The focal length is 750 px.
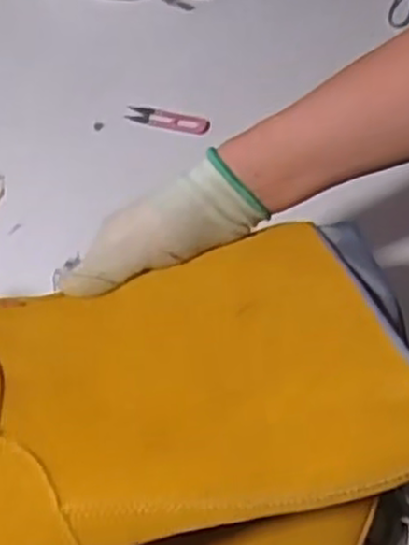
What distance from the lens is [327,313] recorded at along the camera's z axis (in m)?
0.422

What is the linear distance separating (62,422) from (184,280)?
12.4 centimetres

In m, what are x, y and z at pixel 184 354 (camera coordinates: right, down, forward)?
(-0.010, 0.044, 0.417)

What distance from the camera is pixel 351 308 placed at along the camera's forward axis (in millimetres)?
420

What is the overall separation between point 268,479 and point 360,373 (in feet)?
0.237

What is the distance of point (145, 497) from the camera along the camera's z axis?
0.353 metres

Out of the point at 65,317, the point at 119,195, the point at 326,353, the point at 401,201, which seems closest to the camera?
the point at 326,353

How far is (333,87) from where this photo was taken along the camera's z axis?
0.465 m

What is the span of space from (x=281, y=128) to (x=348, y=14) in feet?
1.700

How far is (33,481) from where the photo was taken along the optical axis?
36.3cm

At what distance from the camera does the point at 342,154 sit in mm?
469

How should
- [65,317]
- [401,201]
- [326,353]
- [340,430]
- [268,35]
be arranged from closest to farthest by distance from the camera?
[340,430] < [326,353] < [65,317] < [401,201] < [268,35]

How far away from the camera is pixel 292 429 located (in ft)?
1.204

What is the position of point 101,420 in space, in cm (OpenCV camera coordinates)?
(-5.0, 7.2, 38.3)

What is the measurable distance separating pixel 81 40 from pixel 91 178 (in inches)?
9.06

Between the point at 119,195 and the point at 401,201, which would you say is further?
the point at 119,195

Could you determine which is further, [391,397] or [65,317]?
[65,317]

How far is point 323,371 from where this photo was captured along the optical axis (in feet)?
1.276

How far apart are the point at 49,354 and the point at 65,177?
0.453 metres

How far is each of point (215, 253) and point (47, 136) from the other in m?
0.449

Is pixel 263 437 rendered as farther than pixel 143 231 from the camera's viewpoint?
No

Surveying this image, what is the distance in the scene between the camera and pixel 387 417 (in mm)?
359

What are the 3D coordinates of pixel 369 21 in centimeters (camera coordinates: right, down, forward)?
(20.7, -31.6, 90.7)
